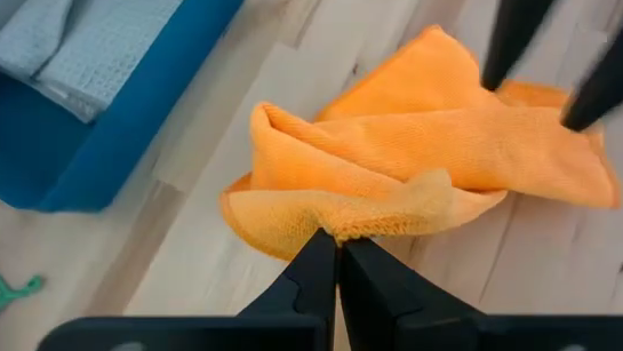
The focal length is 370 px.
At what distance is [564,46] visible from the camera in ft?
0.98

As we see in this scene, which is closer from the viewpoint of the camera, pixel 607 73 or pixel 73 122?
pixel 607 73

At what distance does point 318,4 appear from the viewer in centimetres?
32.3

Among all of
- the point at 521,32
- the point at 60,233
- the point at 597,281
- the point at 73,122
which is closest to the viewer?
the point at 521,32

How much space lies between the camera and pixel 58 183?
21.5cm

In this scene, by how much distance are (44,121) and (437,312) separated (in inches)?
13.82

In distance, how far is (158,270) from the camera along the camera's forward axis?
26.4cm

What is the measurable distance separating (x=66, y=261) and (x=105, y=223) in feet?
0.13

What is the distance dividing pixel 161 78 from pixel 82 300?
0.17 meters

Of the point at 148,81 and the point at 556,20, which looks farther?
the point at 556,20

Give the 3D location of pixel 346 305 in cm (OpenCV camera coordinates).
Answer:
(0.9, 3.2, 9.1)

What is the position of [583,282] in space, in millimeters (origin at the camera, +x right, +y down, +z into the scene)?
(181, 72, 249)

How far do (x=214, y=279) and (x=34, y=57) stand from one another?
23.1 centimetres

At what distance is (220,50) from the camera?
31.4cm

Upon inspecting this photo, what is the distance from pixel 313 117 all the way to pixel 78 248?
0.21 metres

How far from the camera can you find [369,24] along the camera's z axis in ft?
1.03

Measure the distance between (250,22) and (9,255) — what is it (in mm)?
268

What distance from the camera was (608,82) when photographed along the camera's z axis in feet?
0.37

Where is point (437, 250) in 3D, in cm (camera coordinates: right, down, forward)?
(8.7, 5.2, 25.9)

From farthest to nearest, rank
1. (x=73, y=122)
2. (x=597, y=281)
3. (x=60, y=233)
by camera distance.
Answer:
(x=73, y=122)
(x=60, y=233)
(x=597, y=281)

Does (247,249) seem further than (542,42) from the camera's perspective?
No

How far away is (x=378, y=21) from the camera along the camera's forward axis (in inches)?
12.41

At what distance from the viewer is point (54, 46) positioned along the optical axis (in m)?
0.30
